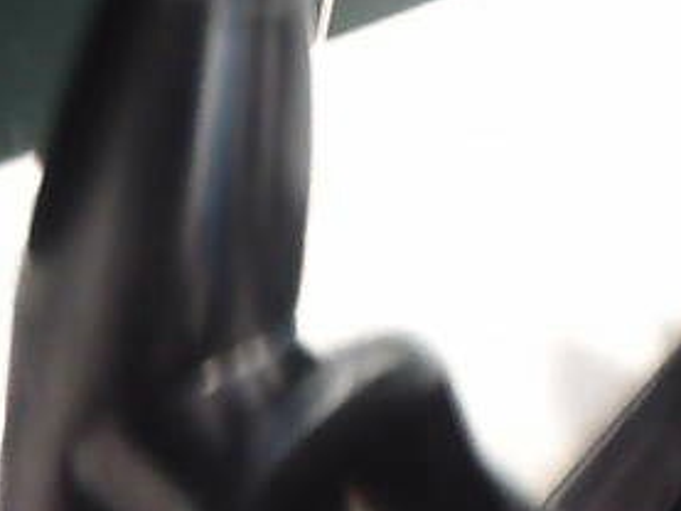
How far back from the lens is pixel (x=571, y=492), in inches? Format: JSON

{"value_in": 11.1}

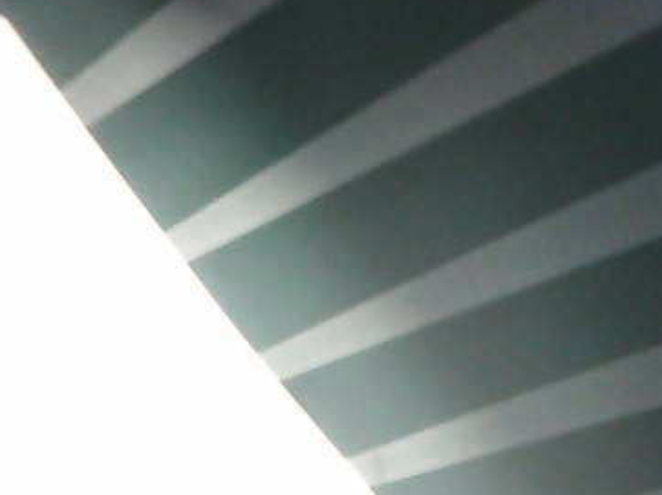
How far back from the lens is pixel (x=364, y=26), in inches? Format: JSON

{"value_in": 12.2}

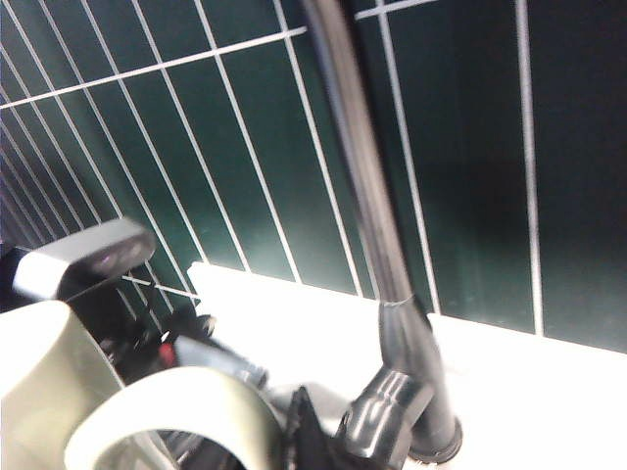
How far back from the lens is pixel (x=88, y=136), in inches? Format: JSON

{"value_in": 23.2}

